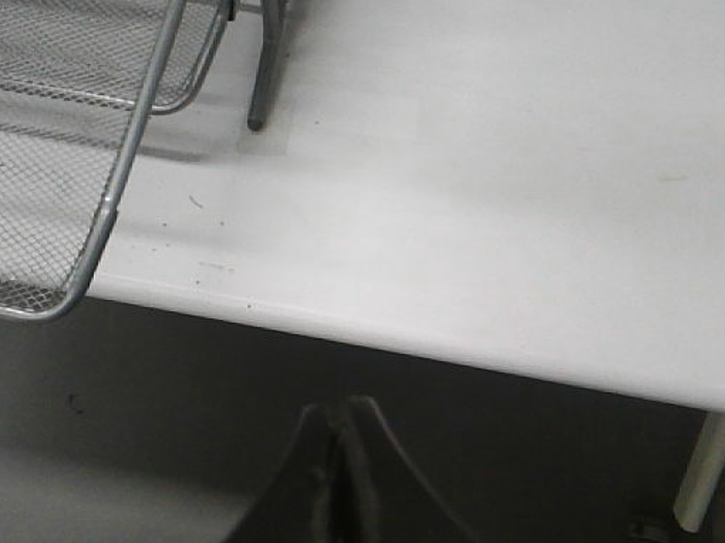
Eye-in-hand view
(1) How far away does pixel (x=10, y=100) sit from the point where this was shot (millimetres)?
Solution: Close to 424 mm.
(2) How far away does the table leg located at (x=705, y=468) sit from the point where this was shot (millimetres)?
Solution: Close to 849 mm.
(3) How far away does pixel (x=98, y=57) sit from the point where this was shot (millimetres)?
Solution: Close to 420 mm.
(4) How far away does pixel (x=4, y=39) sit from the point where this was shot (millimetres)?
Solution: Close to 431 mm.
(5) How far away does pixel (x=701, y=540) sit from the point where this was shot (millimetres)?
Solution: Close to 1043 mm.
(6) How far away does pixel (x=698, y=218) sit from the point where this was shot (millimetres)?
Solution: Close to 404 mm.
